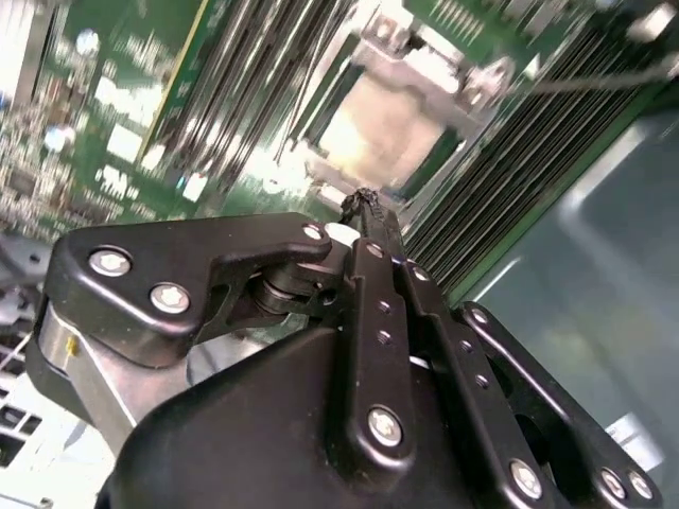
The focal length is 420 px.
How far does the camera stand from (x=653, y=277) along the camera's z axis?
0.147 metres

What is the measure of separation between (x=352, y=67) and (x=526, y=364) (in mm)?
129

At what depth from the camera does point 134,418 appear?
2.54 inches

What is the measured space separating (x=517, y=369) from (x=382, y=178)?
108 mm

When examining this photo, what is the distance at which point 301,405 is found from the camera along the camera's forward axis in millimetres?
71

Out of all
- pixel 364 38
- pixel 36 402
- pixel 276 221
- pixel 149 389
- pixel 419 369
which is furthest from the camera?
pixel 36 402

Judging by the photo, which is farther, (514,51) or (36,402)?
(36,402)

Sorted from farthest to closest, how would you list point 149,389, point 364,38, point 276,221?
point 364,38, point 276,221, point 149,389

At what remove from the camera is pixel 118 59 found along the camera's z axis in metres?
0.174

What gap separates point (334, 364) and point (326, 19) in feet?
0.461

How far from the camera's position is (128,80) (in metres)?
0.178

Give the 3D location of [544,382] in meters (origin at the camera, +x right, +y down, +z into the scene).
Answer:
(0.053, 0.034, 0.107)

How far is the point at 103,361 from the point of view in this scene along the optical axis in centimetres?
7.0

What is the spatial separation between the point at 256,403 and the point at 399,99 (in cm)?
14.4

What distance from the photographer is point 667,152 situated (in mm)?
167

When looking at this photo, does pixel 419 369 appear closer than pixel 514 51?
Yes

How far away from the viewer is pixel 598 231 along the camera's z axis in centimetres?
17.8

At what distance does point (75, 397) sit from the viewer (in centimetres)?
8.1

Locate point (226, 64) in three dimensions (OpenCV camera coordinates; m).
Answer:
(-0.046, -0.077, 0.171)

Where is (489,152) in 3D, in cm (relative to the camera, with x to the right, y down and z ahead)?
(6.9, -4.5, 19.1)

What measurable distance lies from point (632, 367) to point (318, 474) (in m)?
0.124

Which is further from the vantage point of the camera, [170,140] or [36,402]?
[36,402]
